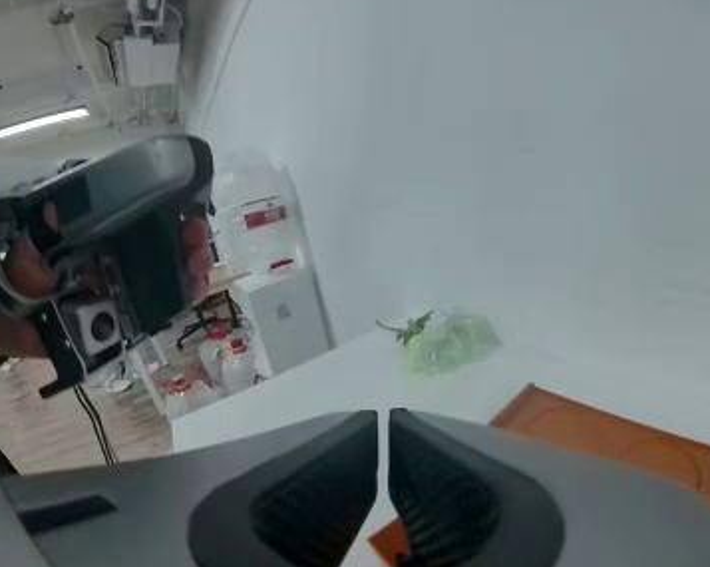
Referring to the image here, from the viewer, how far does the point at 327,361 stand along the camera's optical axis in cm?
65.1

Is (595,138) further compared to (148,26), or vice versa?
(148,26)

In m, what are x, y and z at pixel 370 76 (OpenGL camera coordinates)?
(0.033, 0.503, -0.638)

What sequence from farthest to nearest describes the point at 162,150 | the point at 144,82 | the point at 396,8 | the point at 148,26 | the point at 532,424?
the point at 144,82
the point at 148,26
the point at 396,8
the point at 532,424
the point at 162,150

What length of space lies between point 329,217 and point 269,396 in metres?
0.636

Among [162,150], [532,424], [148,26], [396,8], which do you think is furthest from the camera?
[148,26]

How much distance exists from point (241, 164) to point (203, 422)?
3.114ft

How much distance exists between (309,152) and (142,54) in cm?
250.9

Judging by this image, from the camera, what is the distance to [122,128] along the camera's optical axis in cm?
354.4

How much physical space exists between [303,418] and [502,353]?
0.383 meters

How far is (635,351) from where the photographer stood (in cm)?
34.4

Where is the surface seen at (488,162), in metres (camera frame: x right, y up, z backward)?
(0.234, 0.214, -0.475)

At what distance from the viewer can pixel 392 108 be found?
0.619 metres

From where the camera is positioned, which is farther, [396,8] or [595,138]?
[396,8]

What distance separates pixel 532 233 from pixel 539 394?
0.269 m

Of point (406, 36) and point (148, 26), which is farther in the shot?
point (148, 26)

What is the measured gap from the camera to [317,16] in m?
0.717

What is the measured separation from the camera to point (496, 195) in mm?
485

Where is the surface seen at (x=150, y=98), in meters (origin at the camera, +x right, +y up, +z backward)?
(-2.811, 2.432, -3.237)

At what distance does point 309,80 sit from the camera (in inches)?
33.88

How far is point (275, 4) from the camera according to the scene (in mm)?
885

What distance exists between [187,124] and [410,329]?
414.4 cm

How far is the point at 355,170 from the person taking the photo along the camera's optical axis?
31.74 inches
